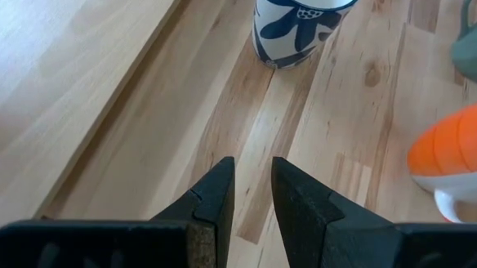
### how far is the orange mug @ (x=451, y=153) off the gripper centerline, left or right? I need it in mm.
Right by 170mm.

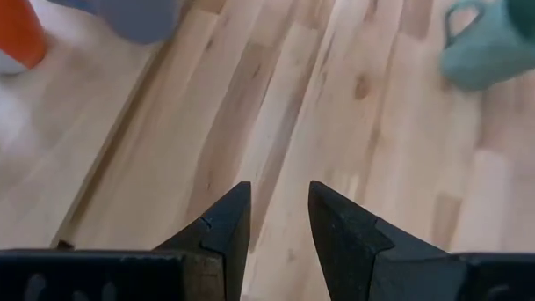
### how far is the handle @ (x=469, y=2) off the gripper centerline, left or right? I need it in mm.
Right by 217mm.

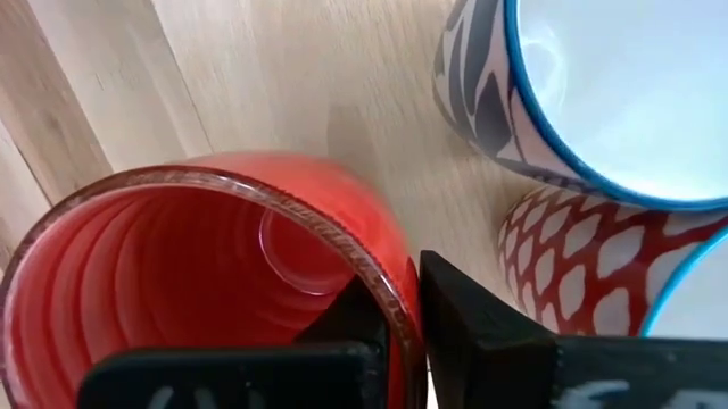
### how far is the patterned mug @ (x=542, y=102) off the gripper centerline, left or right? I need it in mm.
Right by 23mm.

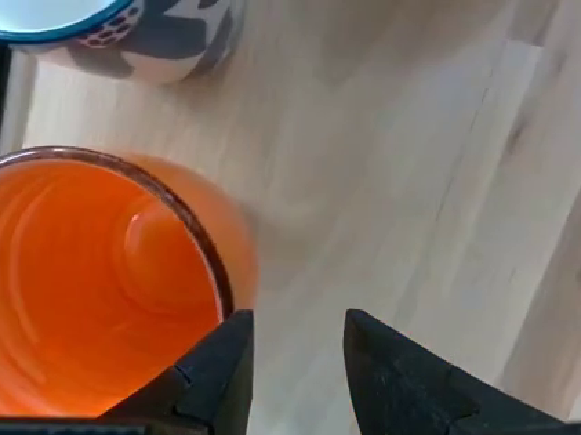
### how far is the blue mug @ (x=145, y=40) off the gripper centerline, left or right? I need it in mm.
Left by 41mm.

